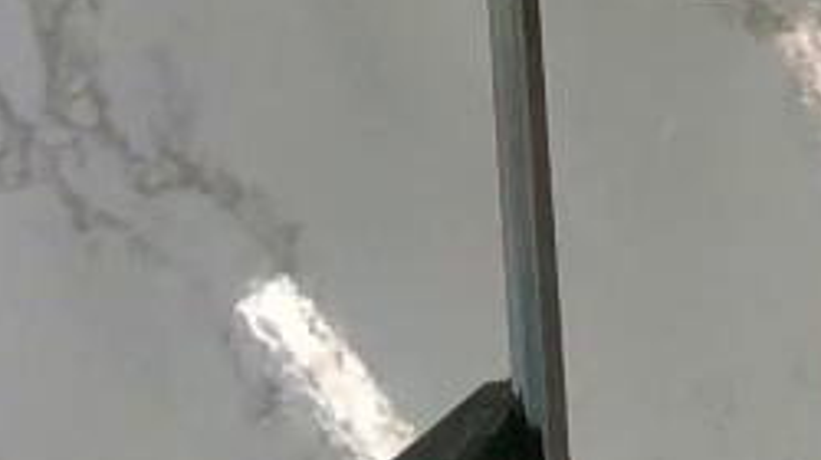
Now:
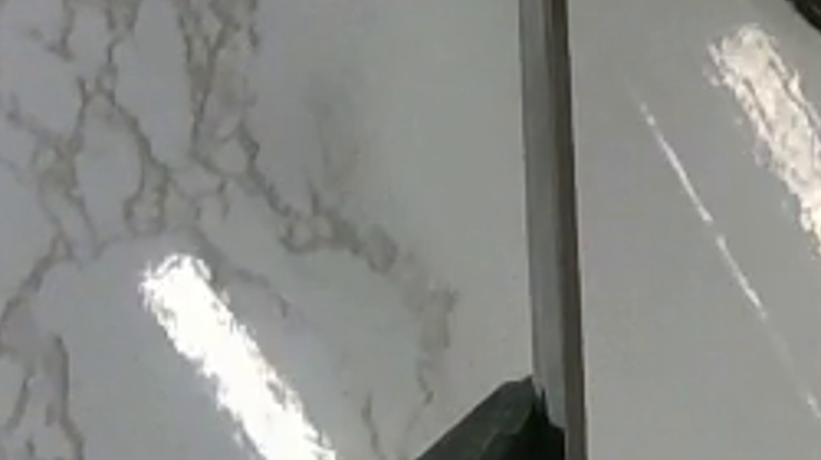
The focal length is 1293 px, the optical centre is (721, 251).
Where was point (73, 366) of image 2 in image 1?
out of view
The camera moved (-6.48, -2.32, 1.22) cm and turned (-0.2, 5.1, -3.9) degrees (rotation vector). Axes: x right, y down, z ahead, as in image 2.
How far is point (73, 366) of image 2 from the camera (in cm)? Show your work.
Match in image 1: out of view, so can't triangulate
Depth ~ 25.7 cm
